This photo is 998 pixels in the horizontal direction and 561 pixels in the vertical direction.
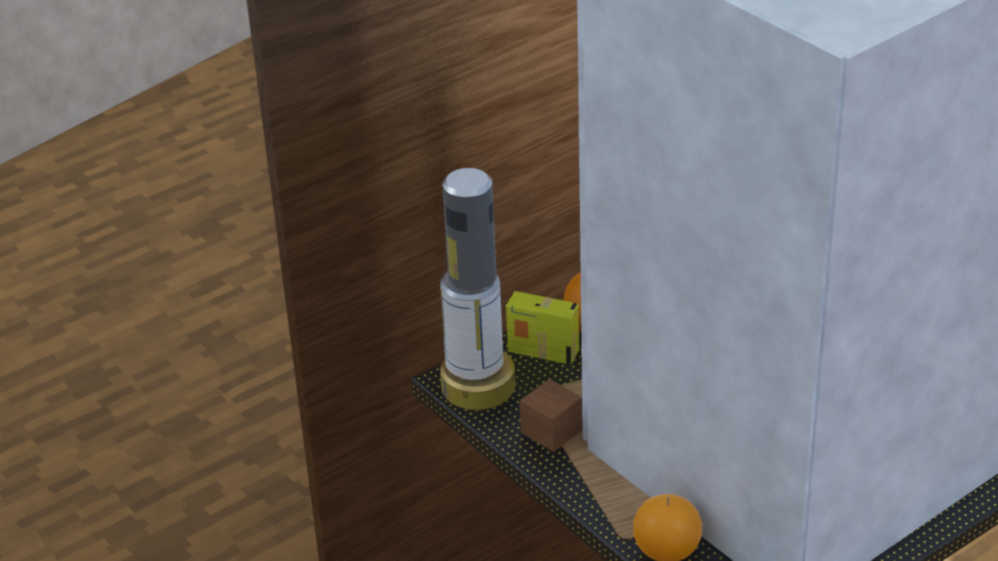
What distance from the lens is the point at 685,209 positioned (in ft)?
5.83

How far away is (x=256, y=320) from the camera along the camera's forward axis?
12.426 ft

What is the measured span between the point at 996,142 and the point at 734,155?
0.25 m

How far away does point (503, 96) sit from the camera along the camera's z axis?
245.5cm

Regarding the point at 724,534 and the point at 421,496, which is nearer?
the point at 724,534

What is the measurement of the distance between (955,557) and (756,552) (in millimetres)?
1384

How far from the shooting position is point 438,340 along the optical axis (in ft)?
8.52

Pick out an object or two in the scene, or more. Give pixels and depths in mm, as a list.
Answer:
- can [469, 230]: 2033 mm
- cube [551, 415]: 2078 mm

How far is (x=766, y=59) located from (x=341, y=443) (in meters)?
1.15

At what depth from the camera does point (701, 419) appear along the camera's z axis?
1.90 metres

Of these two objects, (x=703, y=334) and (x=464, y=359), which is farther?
(x=464, y=359)

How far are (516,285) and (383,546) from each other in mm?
430

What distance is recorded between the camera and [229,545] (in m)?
3.28

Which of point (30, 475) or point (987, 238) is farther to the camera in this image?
point (30, 475)

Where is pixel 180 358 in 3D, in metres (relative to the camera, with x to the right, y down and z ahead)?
(-0.621, 0.153, 3.698)

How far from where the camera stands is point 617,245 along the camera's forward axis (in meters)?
1.89

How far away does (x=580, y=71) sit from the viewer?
72.11 inches

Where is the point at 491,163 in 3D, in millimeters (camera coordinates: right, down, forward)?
(-10, -155, 2500)
